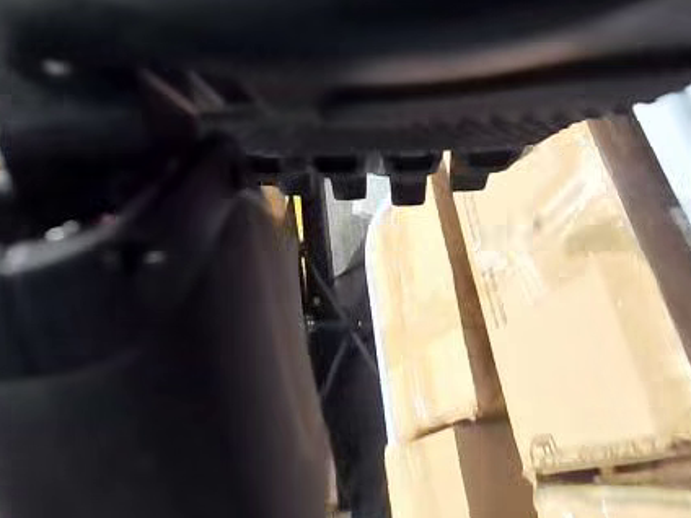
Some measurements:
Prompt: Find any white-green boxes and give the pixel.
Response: No white-green boxes in view, so I can't say.

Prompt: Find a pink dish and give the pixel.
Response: There isn't a pink dish in this view.

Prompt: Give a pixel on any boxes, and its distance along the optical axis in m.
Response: (569, 324), 0.285 m

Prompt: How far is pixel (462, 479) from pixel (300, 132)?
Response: 0.356 m

